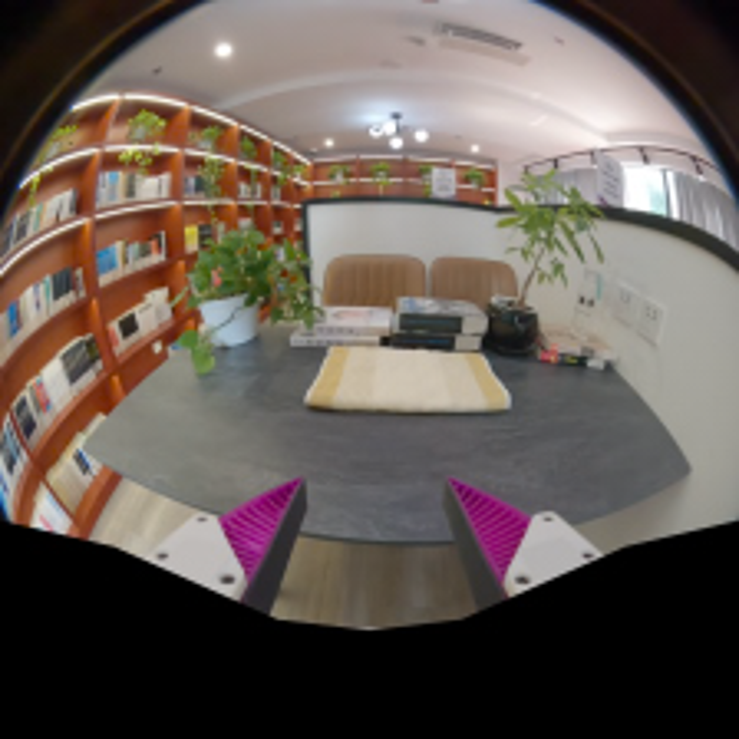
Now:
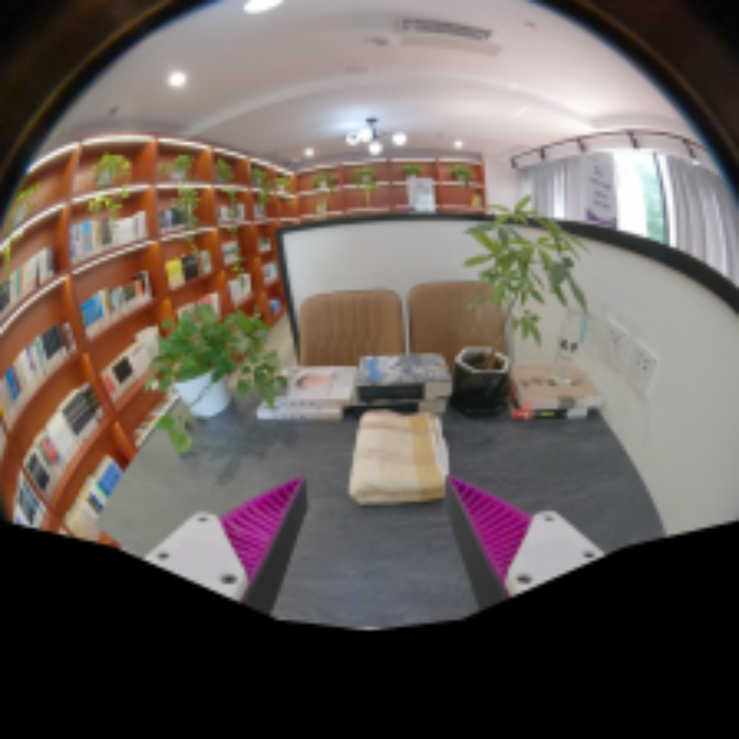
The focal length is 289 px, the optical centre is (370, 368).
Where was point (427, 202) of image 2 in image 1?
[448, 190]
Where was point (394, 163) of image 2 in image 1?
[410, 161]
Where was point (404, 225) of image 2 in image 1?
[426, 208]
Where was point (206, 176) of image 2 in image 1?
[231, 150]
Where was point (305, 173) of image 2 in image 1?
[322, 163]
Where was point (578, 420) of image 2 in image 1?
[597, 370]
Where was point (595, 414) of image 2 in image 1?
[610, 368]
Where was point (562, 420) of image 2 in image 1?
[583, 367]
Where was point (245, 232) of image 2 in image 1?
[261, 211]
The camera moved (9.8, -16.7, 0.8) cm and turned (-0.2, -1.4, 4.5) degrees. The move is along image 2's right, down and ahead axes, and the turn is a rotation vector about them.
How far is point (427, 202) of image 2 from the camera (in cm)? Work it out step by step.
In image 1: (448, 190)
Lens distortion: too large to triangulate
Estimated depth ~ 142.4 cm
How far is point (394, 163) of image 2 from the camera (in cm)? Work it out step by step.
In image 1: (410, 161)
Lens distortion: too large to triangulate
Estimated depth ~ 384.6 cm
